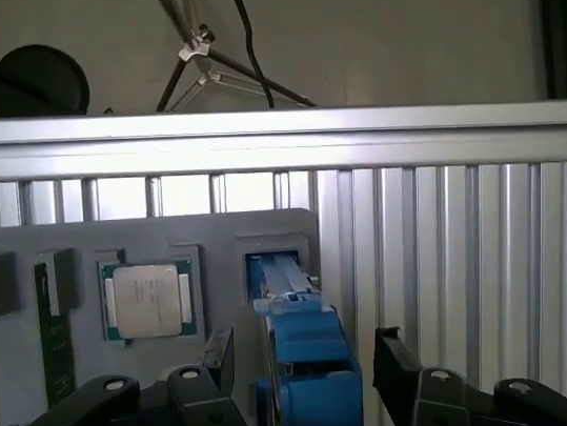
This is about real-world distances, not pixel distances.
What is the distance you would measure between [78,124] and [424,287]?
0.239 metres

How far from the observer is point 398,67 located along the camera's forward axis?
1089 millimetres

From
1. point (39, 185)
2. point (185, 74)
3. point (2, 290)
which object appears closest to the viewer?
point (2, 290)

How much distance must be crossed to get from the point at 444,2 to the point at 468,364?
1092 mm

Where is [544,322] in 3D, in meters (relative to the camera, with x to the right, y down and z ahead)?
(0.169, 0.071, 0.271)

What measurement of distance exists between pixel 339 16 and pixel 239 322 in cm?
102.1

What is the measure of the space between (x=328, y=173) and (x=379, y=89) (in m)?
0.901

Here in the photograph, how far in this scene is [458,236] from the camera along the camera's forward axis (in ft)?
0.877

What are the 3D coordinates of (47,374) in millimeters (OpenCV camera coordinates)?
(-132, 91, 226)

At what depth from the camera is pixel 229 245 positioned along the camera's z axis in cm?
25.2

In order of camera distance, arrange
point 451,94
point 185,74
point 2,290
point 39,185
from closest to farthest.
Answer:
point 2,290, point 39,185, point 185,74, point 451,94

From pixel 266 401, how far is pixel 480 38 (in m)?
1.152

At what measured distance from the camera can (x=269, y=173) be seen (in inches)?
10.24

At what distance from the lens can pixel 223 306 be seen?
250mm

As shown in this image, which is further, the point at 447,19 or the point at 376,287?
the point at 447,19

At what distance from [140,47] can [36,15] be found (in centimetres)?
28.1

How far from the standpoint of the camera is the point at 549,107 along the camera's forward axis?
0.272 meters

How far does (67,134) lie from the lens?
0.252m

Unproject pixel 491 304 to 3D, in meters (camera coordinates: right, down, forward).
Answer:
(0.134, 0.059, 0.269)

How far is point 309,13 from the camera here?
1075 mm

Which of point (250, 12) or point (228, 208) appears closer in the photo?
point (228, 208)

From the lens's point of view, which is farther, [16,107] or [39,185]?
[16,107]

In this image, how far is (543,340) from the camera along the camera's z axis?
27.1 centimetres
